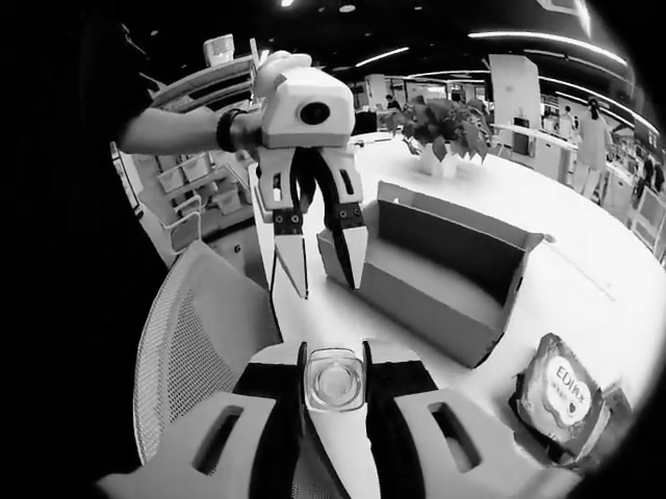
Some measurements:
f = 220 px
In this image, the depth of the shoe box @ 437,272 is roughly 34.2 cm.
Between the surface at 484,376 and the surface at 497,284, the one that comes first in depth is the surface at 484,376.
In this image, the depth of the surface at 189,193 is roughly 235.7 cm.
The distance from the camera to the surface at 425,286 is 32.5 cm.
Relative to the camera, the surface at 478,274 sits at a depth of 30.6 cm.
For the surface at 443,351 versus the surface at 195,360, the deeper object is the surface at 443,351.
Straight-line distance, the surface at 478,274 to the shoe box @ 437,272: 7.3 cm.
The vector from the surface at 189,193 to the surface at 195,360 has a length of 288.8 cm.
